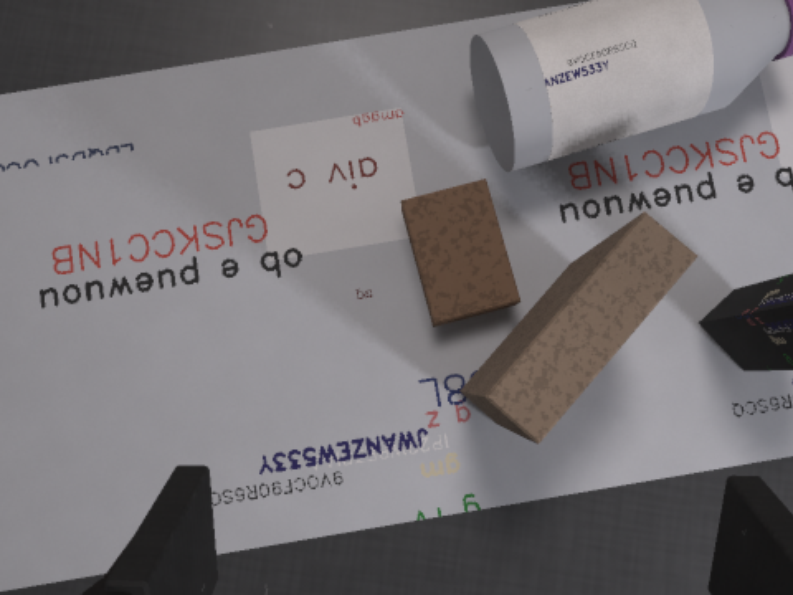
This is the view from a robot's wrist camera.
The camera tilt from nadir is 7°.
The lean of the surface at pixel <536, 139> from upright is 32°.
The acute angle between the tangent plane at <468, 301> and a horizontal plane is 0°.
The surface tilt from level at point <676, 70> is 34°.
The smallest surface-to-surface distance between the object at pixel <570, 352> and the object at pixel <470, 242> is 0.6 centimeters.
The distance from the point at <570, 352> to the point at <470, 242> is 9.4 centimeters.
